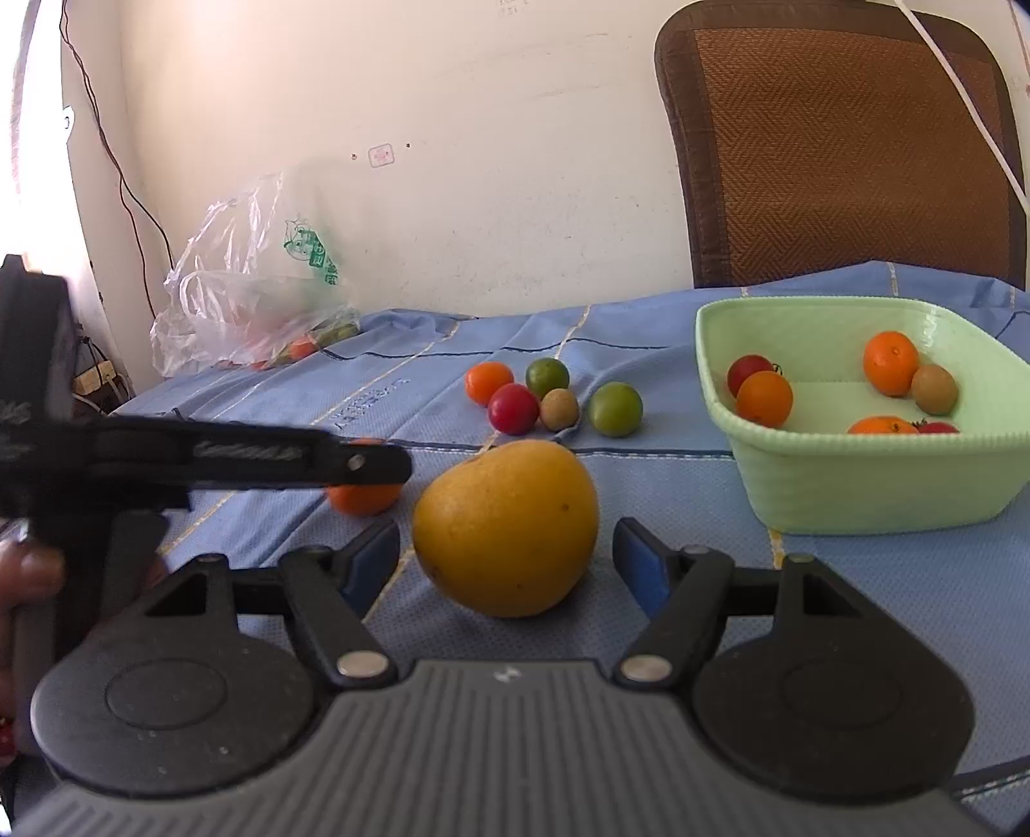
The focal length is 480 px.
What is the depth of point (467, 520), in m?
0.124
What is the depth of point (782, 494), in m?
0.146
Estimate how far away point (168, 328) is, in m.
0.573
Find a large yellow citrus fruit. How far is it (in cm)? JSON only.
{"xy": [506, 525], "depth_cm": 12.2}
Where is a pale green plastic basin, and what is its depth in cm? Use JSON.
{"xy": [857, 477], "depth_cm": 12.4}
